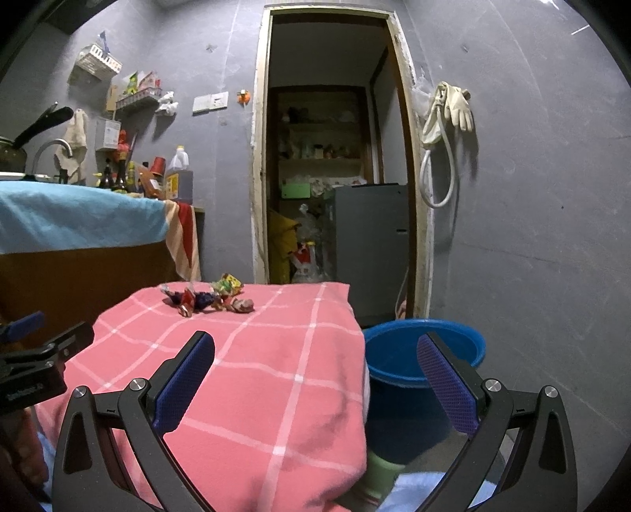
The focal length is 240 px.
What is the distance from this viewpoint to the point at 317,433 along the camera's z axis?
0.611 ft

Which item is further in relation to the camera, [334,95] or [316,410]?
[334,95]

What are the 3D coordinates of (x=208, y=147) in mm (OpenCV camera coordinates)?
(-449, -497, 890)

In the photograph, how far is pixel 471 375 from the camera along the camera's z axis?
0.224ft

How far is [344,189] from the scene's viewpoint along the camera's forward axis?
50.62 inches

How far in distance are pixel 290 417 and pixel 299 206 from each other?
1.935m

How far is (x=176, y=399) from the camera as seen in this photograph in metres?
0.067

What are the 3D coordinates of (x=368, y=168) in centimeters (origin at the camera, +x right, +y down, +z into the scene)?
(51.0, -86.9, 208.9)

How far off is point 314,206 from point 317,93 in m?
1.301

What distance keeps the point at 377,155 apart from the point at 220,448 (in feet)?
7.439

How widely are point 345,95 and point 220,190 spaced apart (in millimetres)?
1924

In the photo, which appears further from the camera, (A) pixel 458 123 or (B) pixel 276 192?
(B) pixel 276 192

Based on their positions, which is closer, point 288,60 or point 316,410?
point 316,410

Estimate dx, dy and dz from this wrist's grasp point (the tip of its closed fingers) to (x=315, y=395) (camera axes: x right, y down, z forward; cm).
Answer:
(0.2, 10.6, 10.3)

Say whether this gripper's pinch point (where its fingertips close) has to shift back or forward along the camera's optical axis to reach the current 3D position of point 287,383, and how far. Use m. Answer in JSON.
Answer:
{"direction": "forward", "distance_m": 0.113}

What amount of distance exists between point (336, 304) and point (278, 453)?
294 mm

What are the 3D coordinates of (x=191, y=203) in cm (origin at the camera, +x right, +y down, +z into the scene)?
(-45.0, -21.8, 79.9)

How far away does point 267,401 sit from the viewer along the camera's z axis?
0.210m

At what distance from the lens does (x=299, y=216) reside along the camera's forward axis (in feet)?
6.526

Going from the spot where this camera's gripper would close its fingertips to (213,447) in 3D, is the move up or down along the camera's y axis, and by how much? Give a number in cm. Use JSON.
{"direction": "down", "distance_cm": 11.3}

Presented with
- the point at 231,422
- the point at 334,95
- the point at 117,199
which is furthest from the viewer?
the point at 334,95

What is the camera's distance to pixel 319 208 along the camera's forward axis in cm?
185.2

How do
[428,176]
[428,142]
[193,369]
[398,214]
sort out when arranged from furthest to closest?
[398,214]
[428,176]
[428,142]
[193,369]

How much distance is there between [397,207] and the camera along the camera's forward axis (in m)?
1.337

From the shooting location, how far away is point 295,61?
1614 millimetres

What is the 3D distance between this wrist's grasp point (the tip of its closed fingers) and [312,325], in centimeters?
22.1

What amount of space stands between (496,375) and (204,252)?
1228 mm
